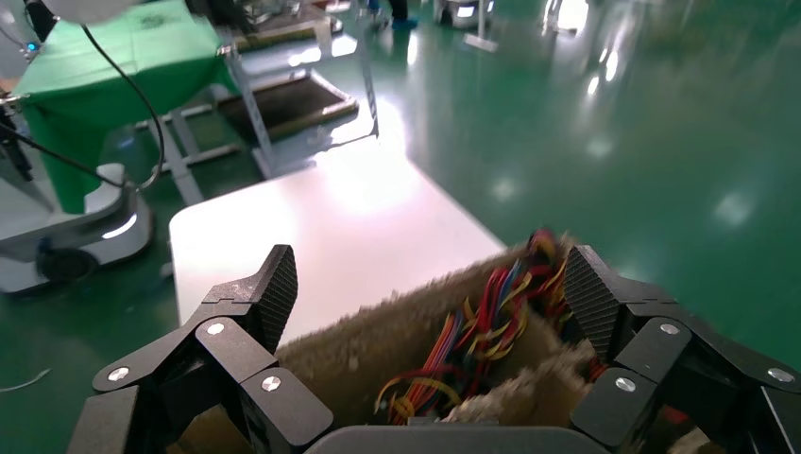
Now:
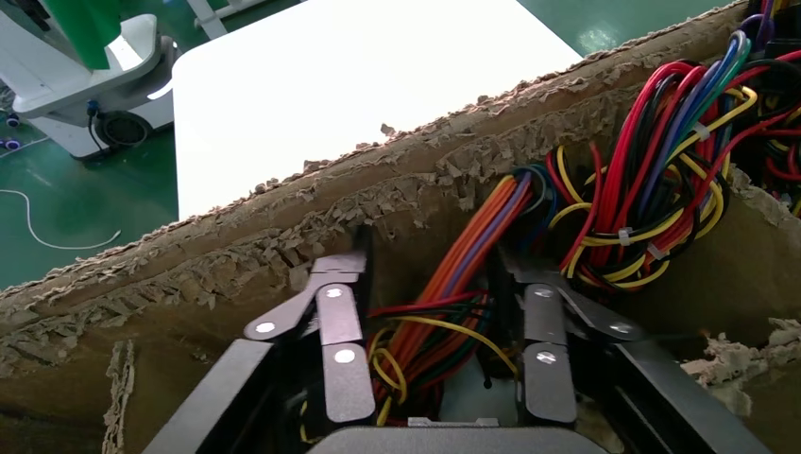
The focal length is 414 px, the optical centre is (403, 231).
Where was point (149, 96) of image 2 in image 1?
[104, 236]
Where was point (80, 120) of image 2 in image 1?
[26, 256]
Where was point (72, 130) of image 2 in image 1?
[12, 266]
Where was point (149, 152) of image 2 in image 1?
[91, 287]
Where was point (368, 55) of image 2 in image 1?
[335, 222]
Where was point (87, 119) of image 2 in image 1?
[34, 255]
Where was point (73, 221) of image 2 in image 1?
out of view
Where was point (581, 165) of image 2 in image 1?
[473, 308]
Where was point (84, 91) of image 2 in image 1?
[39, 230]
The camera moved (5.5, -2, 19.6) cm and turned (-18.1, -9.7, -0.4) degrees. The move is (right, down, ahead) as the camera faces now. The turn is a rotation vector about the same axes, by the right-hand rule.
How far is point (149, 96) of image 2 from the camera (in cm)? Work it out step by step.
Same point in image 1: (104, 236)
Lens distortion: small
Corrected for the turn = (104, 236) rotated by (18.1, 9.7, 0.4) degrees = (190, 105)
Parallax in x = 190 - 149 = 41 px
Pixels from centre = 190 - 403 = -213 px
Depth = (focal length · move right - pixels from centre · move ahead) / parallax = (414 · 5.5 - (-213) · 19.6) / 41 = (2277 - (-4174.8)) / 41 = 6451.8 / 41 = 157.4 cm
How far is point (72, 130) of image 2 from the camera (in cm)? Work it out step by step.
Same point in image 1: (12, 266)
Lens distortion: small
Corrected for the turn = (12, 266) rotated by (18.1, 9.7, 0.4) degrees = (121, 135)
Parallax in x = 121 - 72 = 49 px
Pixels from centre = 121 - 403 = -282 px
Depth = (focal length · move right - pixels from centre · move ahead) / parallax = (414 · 5.5 - (-282) · 19.6) / 49 = (2277 - (-5527.2)) / 49 = 7804.2 / 49 = 159.3 cm
